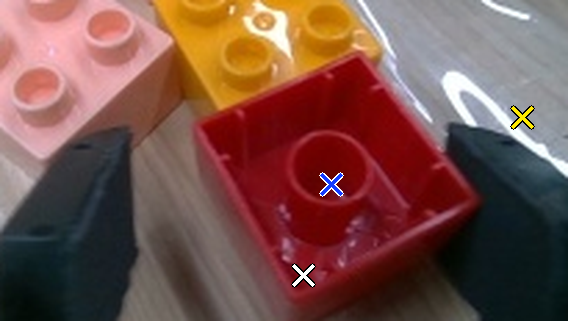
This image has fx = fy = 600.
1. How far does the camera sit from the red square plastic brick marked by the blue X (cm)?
about 9.4 cm
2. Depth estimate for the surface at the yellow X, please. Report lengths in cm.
about 12.4 cm
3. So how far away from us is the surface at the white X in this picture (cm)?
about 9.6 cm
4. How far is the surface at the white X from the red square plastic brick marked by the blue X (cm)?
about 1.5 cm
